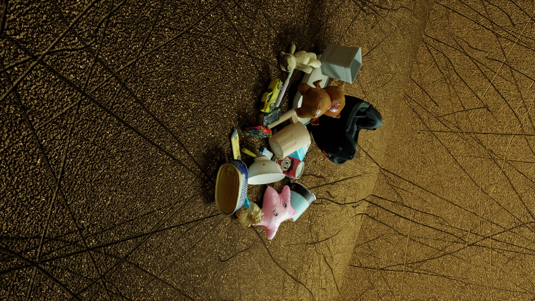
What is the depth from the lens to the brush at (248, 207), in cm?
110.4
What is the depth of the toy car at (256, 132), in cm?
107.0
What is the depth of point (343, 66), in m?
1.22
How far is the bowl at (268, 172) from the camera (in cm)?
113.2
